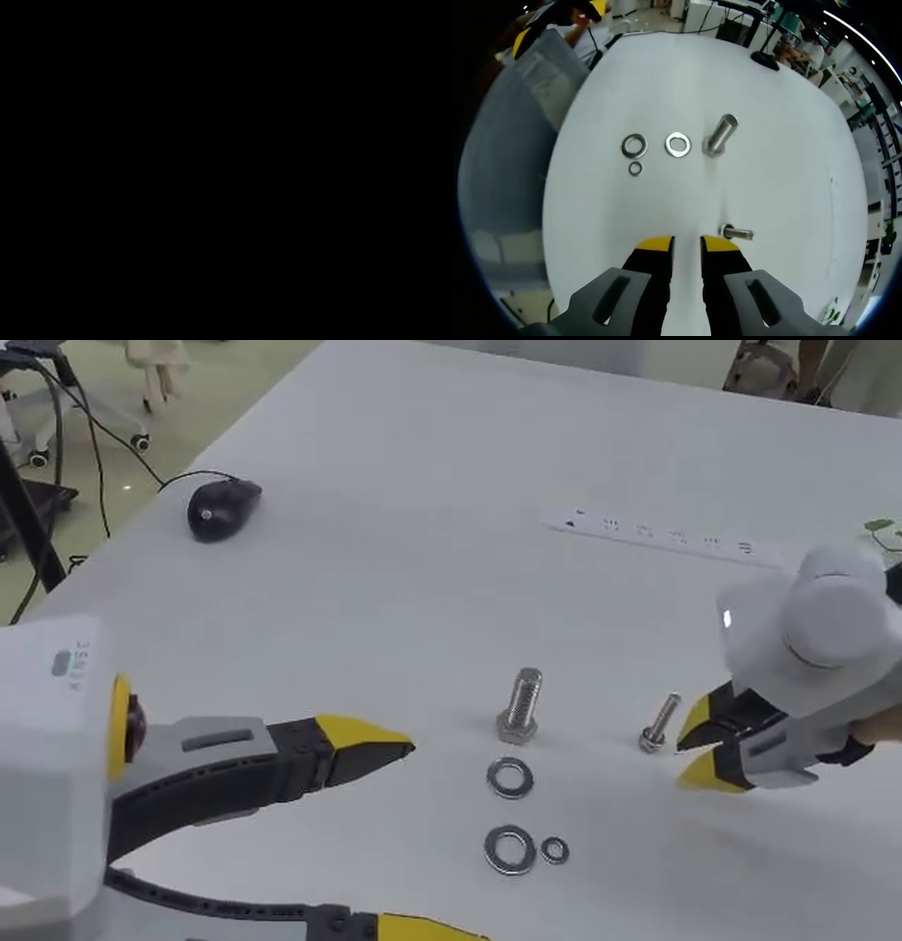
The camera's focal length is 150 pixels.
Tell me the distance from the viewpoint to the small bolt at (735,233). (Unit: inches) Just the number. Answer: 5.1
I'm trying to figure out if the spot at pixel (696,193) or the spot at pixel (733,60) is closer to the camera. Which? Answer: spot at pixel (696,193)
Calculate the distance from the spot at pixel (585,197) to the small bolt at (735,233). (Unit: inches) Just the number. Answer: 7.0
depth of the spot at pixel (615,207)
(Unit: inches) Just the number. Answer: 6.3
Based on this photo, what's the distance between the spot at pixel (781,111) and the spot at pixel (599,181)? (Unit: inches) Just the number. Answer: 14.3
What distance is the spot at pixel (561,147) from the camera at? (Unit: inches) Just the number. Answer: 6.7
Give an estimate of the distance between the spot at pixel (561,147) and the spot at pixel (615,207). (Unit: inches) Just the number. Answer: 5.2
